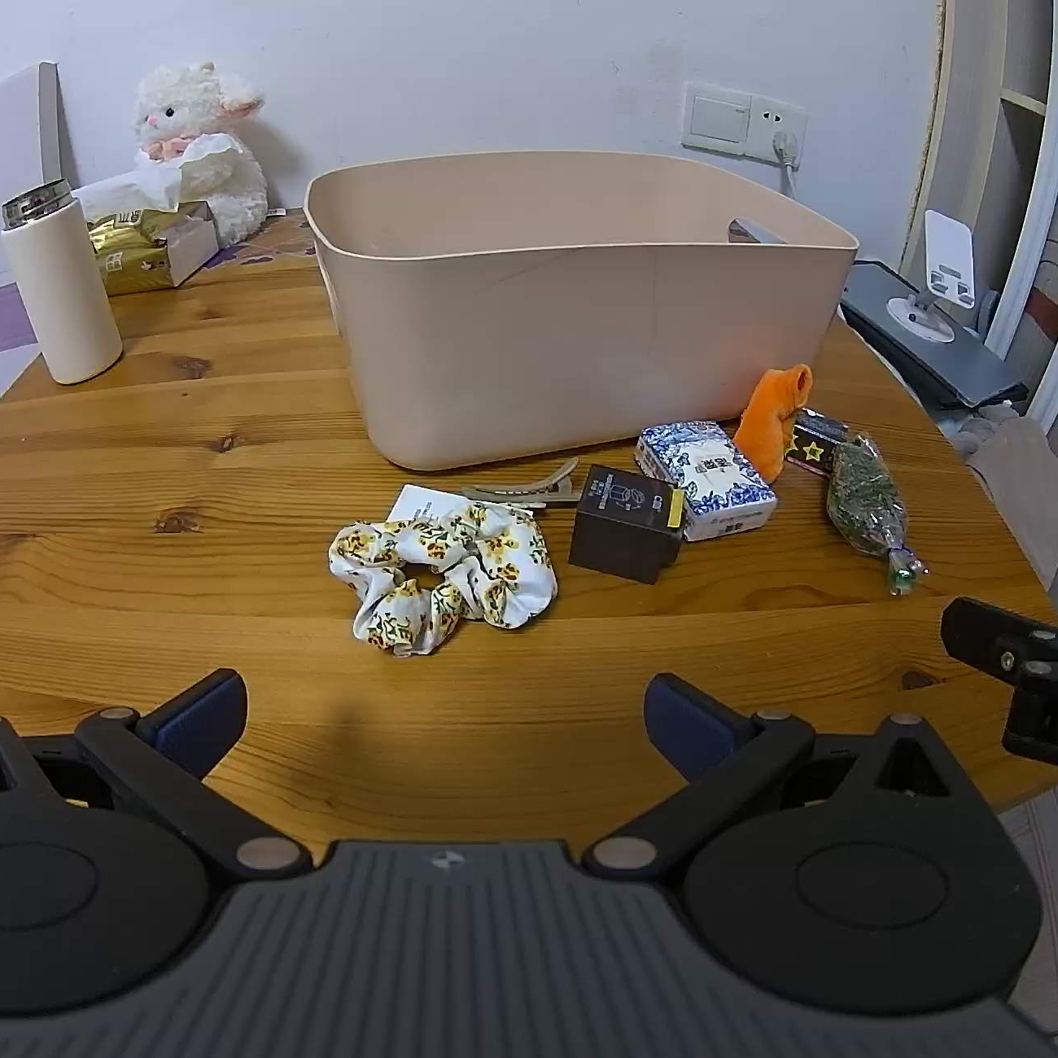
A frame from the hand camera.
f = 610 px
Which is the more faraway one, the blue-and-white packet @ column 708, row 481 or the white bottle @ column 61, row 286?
the white bottle

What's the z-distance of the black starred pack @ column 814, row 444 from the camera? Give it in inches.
11.3 inches

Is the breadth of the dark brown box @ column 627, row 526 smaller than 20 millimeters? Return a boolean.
false

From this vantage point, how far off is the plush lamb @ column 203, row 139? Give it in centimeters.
50.0 centimeters

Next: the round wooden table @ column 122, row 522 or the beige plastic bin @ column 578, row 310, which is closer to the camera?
the beige plastic bin

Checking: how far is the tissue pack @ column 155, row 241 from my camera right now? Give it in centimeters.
47.4 centimeters

